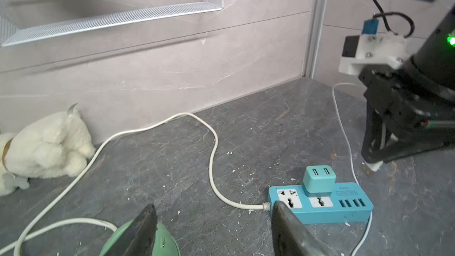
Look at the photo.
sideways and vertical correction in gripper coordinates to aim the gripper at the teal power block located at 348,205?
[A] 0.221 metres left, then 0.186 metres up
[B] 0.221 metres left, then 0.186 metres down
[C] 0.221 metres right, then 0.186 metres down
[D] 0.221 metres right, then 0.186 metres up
C
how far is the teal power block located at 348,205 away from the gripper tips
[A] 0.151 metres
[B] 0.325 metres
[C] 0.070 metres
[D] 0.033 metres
B
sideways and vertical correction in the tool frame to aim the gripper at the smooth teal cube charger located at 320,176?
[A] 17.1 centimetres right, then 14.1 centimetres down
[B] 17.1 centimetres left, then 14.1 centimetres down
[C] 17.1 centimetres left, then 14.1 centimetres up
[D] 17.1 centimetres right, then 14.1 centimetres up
A
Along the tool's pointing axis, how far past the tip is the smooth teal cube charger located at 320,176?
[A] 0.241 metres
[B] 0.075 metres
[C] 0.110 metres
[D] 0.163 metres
D
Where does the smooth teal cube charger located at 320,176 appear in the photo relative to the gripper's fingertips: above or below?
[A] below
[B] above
B
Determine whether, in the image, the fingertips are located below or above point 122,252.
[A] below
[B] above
B
